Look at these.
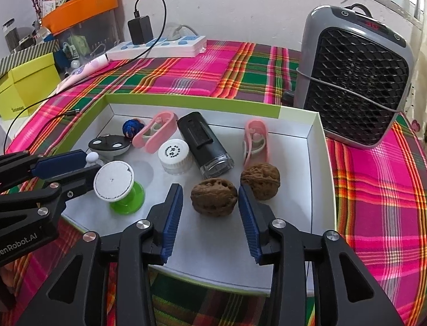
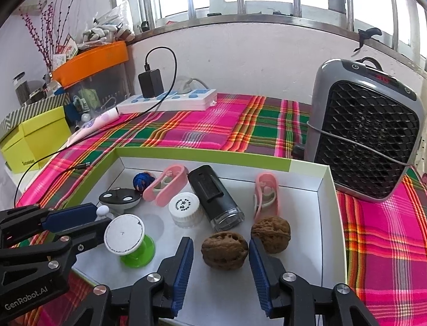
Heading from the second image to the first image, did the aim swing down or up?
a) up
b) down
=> b
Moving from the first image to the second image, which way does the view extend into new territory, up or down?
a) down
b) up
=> b
